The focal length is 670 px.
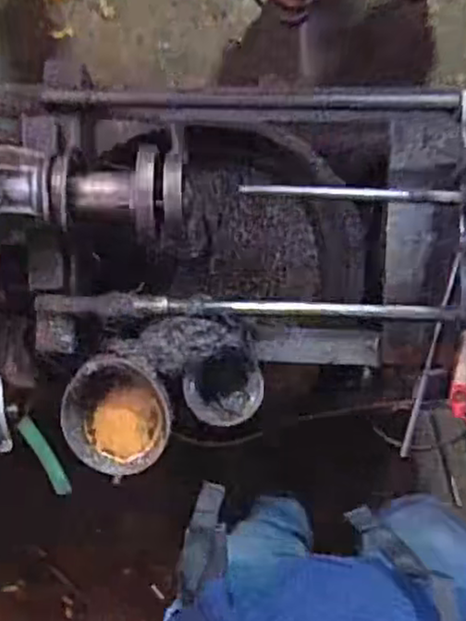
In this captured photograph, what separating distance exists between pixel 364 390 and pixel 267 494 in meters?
0.273

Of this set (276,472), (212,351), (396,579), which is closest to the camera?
(396,579)

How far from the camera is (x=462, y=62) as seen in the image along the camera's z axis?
1447mm

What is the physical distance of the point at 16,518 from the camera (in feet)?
4.404

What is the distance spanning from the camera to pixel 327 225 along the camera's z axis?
4.003ft

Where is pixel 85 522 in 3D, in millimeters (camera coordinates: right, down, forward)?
(-310, 448, 1359)

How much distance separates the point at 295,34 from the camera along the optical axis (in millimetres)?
1412

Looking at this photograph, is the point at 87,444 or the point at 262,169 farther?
the point at 262,169

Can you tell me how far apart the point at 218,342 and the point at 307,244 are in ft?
2.023

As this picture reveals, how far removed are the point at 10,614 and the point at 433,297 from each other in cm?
107.6

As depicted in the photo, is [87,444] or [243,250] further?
[243,250]

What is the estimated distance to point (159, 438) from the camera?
28.09 inches

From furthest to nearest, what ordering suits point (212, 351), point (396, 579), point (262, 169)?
1. point (262, 169)
2. point (212, 351)
3. point (396, 579)

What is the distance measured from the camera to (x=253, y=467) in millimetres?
1294

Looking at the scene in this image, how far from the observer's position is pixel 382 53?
1494 millimetres

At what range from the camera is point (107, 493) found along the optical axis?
138.1cm

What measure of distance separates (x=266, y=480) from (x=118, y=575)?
14.58 inches

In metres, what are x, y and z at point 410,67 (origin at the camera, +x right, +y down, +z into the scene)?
(0.361, -0.492, 1.480)

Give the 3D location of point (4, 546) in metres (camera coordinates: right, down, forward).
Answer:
(-0.475, 0.493, 1.327)

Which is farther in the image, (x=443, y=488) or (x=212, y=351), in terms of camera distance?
(x=443, y=488)

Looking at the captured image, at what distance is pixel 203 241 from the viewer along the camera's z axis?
1196mm

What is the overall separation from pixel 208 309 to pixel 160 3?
3.166 feet

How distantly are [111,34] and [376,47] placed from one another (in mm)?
552
